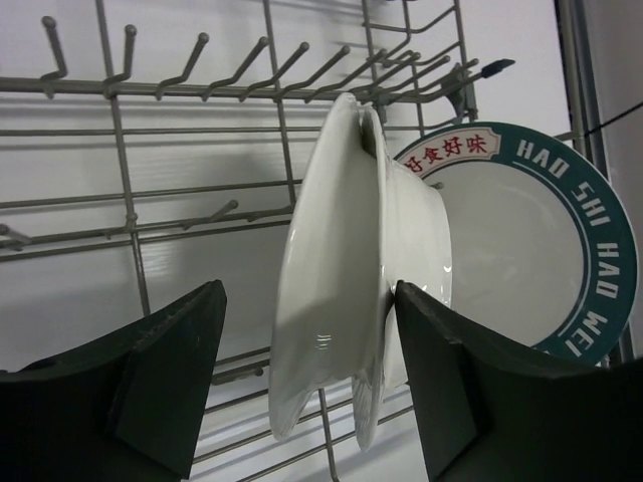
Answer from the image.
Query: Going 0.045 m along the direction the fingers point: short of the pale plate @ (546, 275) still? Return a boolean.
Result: True
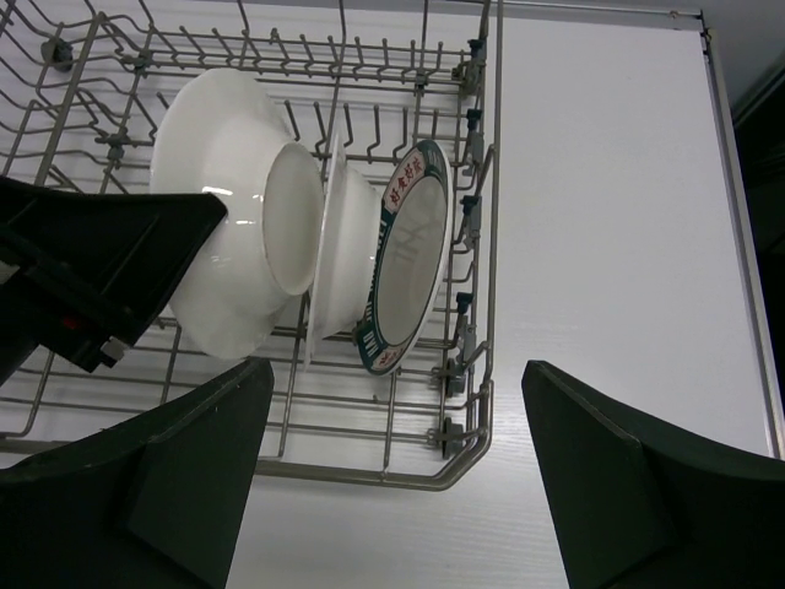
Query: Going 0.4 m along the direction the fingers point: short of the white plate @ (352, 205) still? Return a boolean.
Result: False
